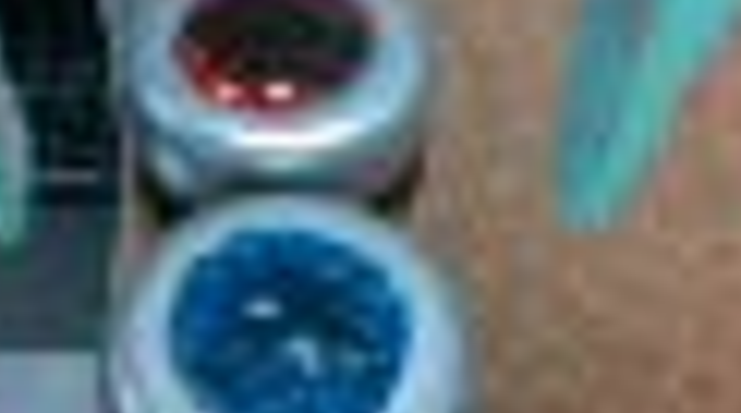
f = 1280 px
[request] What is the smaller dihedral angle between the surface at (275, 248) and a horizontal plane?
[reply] About 16 deg
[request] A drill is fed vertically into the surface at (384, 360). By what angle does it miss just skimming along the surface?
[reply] About 70 deg
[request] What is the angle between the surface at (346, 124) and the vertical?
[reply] About 63 deg
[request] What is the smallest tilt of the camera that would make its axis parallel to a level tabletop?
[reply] About 53 deg
